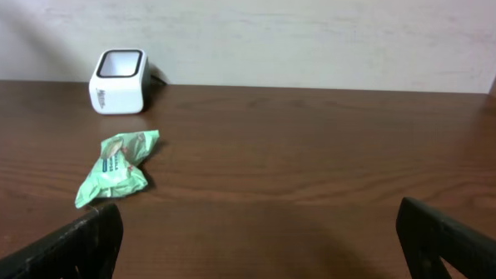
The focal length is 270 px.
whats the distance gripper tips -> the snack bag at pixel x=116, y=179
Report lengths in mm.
260 mm
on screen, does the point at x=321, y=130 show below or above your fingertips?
above
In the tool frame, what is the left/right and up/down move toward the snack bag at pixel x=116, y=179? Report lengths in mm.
left: 157 mm / down: 107 mm
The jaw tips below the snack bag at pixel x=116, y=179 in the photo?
yes
